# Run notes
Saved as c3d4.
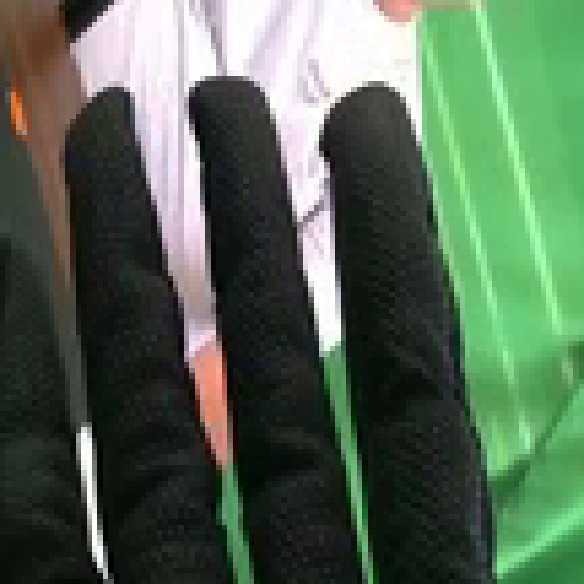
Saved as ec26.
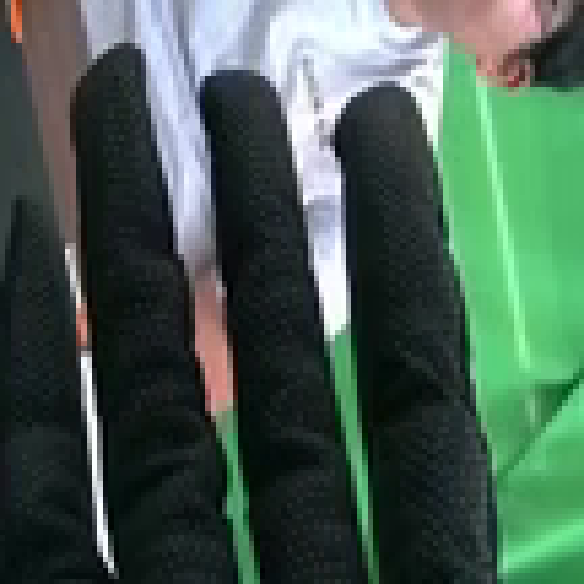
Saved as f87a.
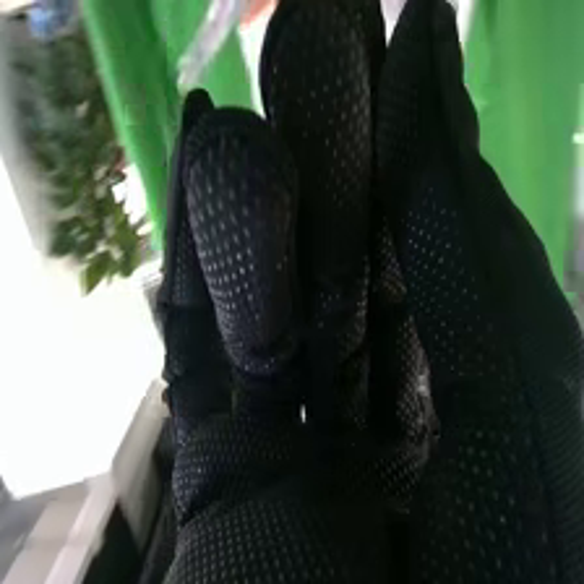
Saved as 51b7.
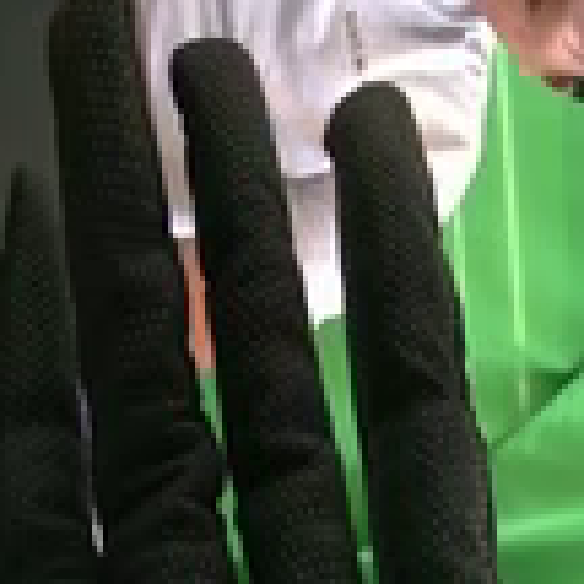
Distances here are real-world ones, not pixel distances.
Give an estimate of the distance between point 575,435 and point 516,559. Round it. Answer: 0.2 m.
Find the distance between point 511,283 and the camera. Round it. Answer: 1.4 m.
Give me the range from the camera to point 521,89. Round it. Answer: 1.3 m.
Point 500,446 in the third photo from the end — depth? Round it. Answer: 1.4 m.
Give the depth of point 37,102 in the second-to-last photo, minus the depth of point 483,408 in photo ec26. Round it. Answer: 0.7 m.
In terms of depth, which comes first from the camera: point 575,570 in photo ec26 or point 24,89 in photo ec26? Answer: Point 24,89 in photo ec26.
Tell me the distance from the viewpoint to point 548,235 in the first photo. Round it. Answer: 1.3 m.
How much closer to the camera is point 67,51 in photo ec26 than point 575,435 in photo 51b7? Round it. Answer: 1.0 m.
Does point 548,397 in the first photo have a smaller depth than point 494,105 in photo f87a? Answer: No.
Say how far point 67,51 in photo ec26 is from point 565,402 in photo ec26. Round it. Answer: 1.2 m.
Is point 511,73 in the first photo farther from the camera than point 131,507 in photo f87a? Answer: No.
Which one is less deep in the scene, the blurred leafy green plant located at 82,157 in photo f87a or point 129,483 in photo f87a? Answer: The blurred leafy green plant located at 82,157 in photo f87a.
